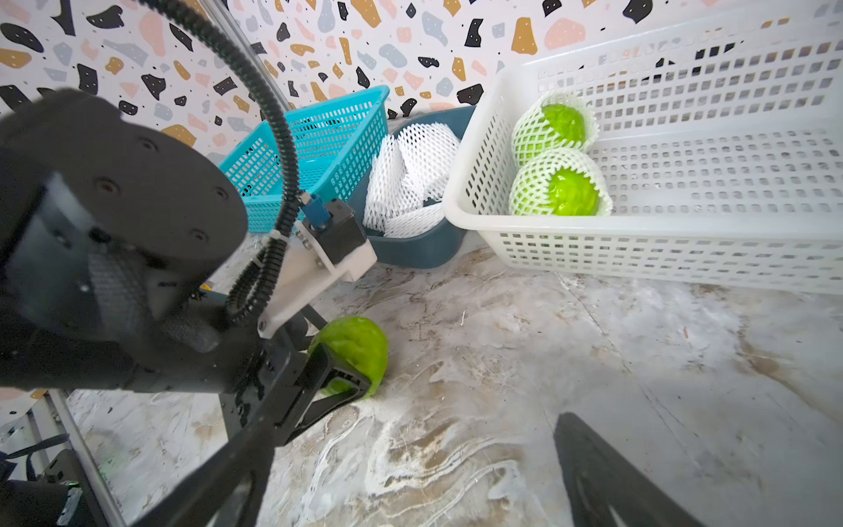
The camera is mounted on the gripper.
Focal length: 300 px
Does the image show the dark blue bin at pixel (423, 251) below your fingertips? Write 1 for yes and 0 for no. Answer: 0
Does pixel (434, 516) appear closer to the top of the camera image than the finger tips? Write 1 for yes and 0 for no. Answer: 0
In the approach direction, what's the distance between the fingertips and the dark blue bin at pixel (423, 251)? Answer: 9.1 inches
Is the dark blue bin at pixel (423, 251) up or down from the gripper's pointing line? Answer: down
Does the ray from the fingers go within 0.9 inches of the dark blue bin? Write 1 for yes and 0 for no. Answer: 0
